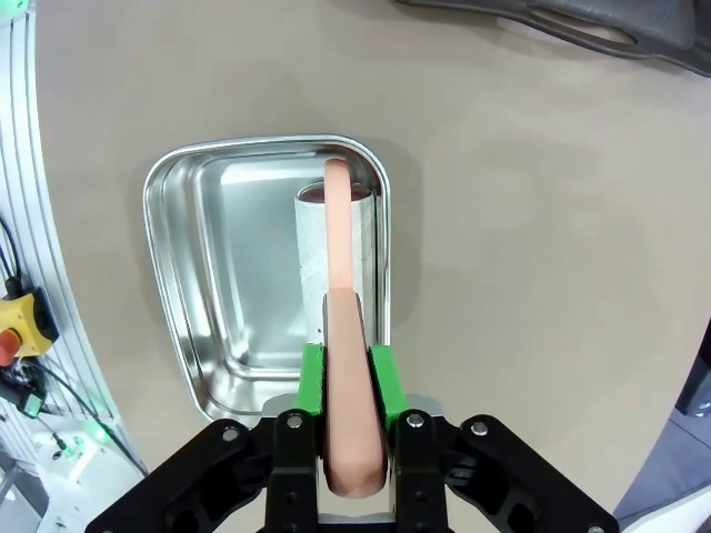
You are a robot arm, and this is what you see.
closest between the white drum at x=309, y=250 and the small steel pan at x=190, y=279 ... the white drum
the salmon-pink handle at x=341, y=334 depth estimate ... 5.8 in
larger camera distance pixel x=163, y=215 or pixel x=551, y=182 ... pixel x=551, y=182
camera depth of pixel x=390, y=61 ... 8.4 in
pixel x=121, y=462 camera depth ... 21.0 in
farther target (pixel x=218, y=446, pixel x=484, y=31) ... pixel x=484, y=31
